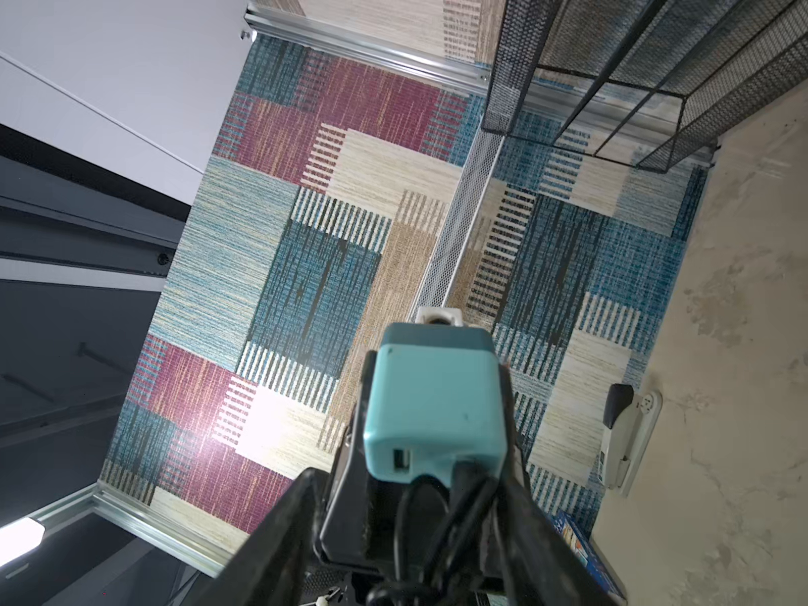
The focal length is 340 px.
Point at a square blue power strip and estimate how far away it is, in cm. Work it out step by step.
Position in the image: (434, 415)
Edges: (369, 399), (503, 411)
Span in the image = √((503 − 369)² + (411 − 399)²) = 135 px
Physical span ≈ 3.7 cm
Distance = focal length × physical span / span in the image = 340 × 3.7 / 135 = 9.3 cm
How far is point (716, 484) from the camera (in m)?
0.373
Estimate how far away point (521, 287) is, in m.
0.664
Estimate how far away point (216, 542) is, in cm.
70.8
